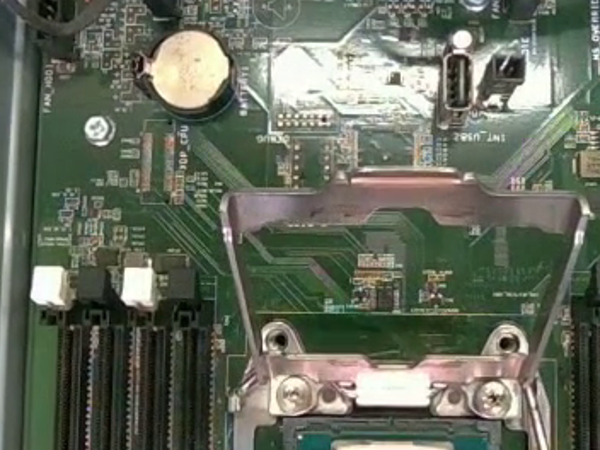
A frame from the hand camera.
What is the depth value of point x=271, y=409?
Point x=271, y=409 sits about 0.159 m away.
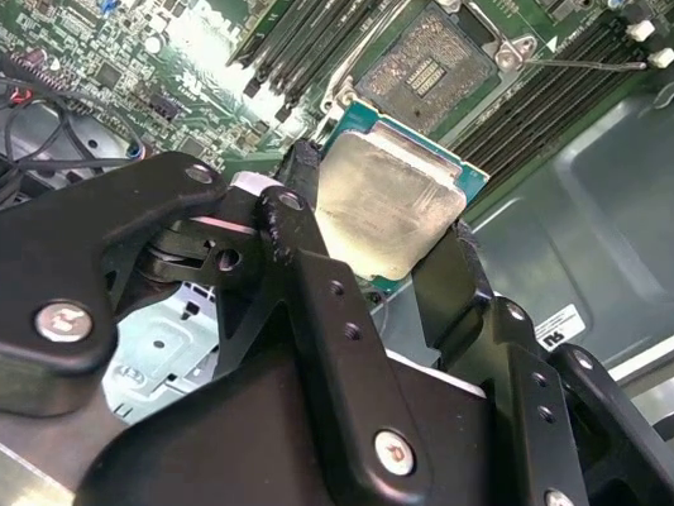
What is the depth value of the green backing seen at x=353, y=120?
The green backing seen at x=353, y=120 sits about 0.131 m away.
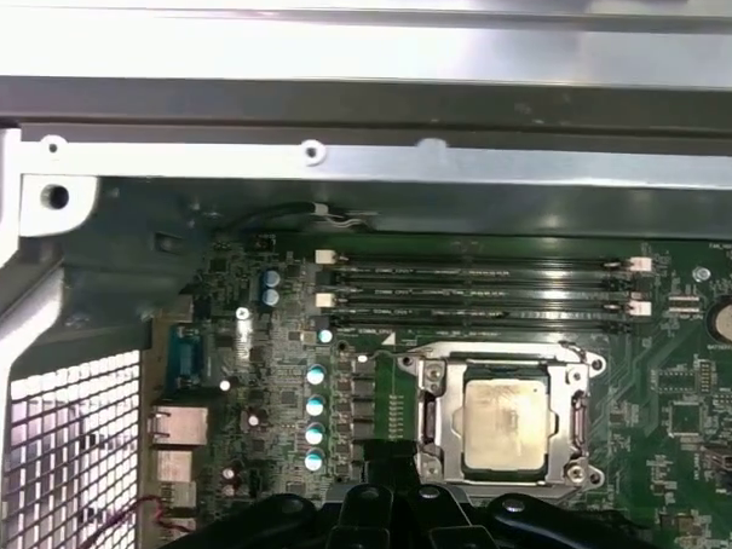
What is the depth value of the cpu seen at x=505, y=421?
The cpu seen at x=505, y=421 sits about 0.230 m away.
